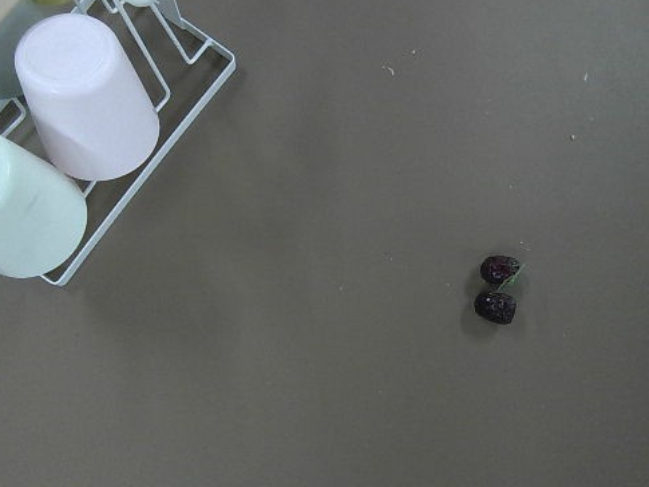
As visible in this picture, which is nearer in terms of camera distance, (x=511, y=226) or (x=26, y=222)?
(x=26, y=222)

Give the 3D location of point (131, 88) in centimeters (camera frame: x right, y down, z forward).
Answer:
(-11.4, -9.1, 36.5)

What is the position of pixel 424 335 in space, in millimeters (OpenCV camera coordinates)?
(77, 70, 480)

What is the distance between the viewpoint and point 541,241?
0.50 metres

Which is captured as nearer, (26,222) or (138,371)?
(26,222)

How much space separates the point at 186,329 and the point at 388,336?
154 millimetres

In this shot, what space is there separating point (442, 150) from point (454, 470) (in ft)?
0.81

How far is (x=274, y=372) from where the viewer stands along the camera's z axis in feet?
1.53

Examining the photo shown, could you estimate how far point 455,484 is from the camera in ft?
1.52

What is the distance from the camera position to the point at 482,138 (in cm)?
51.3

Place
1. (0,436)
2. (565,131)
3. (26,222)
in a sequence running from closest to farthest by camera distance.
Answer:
1. (26,222)
2. (0,436)
3. (565,131)

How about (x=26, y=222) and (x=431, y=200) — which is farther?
(x=431, y=200)

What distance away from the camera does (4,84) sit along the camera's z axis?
38.7cm

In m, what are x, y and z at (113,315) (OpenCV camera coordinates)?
(-0.160, 0.054, 0.467)

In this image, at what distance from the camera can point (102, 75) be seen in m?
0.34

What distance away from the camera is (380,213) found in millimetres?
496

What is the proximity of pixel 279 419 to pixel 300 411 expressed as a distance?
0.055 feet

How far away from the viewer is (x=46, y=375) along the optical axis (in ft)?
1.50

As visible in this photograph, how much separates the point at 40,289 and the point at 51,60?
0.660 ft

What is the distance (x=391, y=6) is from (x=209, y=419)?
14.45 inches

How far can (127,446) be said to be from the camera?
1.480ft

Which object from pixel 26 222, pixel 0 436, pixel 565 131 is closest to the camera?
pixel 26 222

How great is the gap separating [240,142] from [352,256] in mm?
128
